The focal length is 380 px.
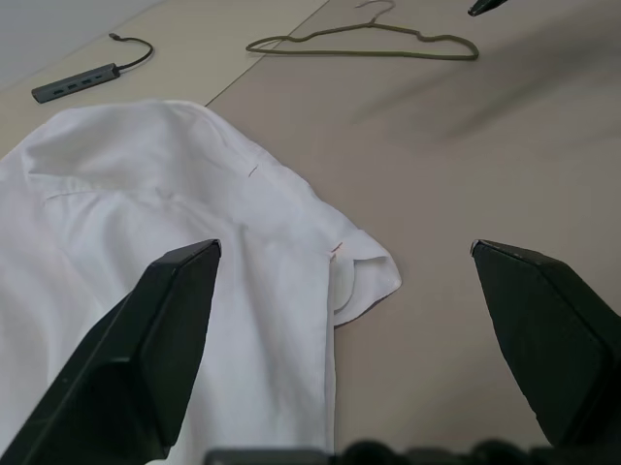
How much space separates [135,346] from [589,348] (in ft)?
0.24

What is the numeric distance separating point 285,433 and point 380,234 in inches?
5.19

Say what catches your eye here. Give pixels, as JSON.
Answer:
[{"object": "wire hanger", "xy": [363, 44]}]

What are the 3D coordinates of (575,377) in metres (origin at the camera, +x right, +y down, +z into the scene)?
(0.046, 0.025, 0.066)

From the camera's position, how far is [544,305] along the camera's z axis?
74 mm

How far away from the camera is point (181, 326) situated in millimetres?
74

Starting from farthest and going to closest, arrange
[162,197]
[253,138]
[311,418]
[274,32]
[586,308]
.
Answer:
[274,32]
[253,138]
[162,197]
[311,418]
[586,308]

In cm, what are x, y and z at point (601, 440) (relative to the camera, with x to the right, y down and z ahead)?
(4.8, 3.5, 6.3)

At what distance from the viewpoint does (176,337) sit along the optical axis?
7.1 centimetres

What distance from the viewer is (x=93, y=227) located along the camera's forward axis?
0.23 meters

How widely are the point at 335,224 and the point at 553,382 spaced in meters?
0.19

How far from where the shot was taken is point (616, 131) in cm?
27.3

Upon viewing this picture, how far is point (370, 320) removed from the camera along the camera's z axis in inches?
8.39

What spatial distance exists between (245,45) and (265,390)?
454 millimetres

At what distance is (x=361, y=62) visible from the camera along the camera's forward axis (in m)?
0.42

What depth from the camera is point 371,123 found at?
340 mm

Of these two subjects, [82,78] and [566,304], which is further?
[82,78]

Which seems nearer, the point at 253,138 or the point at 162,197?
the point at 162,197
